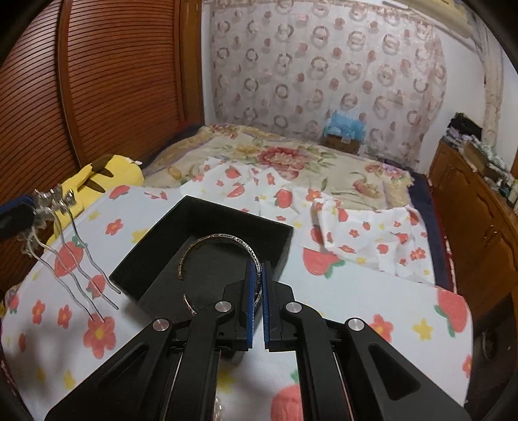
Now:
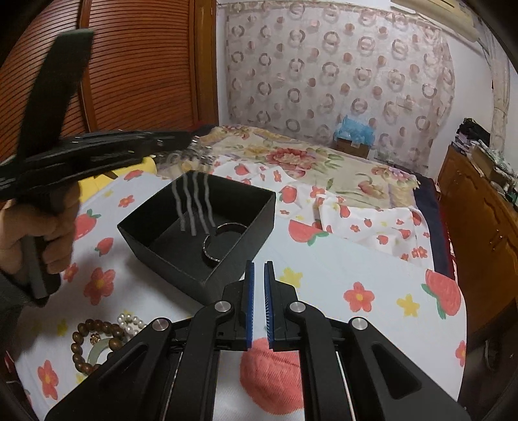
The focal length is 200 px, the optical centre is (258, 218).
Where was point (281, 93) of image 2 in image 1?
[268, 89]
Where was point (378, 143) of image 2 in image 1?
[368, 138]
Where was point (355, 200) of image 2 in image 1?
[351, 201]
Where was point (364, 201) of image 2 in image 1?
[359, 202]
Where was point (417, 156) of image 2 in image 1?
[408, 150]
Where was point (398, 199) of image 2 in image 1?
[393, 197]
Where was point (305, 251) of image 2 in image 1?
[323, 285]
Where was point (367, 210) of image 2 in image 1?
[364, 212]
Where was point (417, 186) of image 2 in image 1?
[411, 183]
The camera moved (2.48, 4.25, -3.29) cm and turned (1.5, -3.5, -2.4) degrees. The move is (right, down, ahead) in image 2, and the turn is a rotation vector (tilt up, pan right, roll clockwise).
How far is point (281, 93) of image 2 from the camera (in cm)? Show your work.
Match in image 1: (268, 89)
Lens distortion: too large to triangulate
Depth by eye ≈ 170.2 cm
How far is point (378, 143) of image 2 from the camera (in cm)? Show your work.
Match in image 1: (368, 138)
Lens distortion: too large to triangulate
Depth by eye ≈ 155.2 cm
